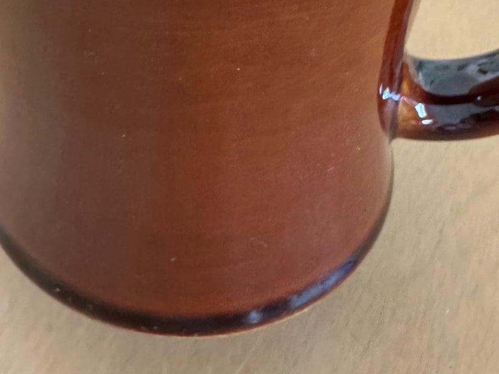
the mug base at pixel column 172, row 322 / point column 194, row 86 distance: 0.052 m.
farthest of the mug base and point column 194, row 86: The mug base.
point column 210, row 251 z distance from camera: 0.211 m.
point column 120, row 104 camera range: 0.188 m.
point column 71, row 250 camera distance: 0.218 m.
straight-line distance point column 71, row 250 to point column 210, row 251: 0.023 m.
